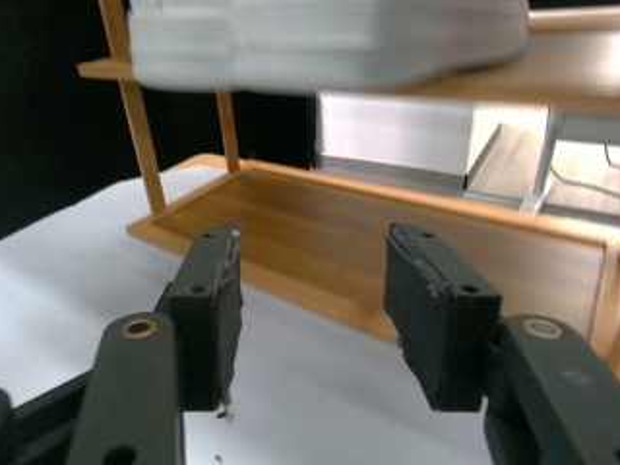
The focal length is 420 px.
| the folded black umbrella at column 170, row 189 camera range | Can't see any folded black umbrella. |
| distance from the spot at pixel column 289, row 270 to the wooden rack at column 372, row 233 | 10.3 cm. |
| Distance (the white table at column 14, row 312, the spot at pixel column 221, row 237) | 37.7 cm. |
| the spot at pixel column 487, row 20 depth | 23.3 cm. |
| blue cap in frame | 0. |
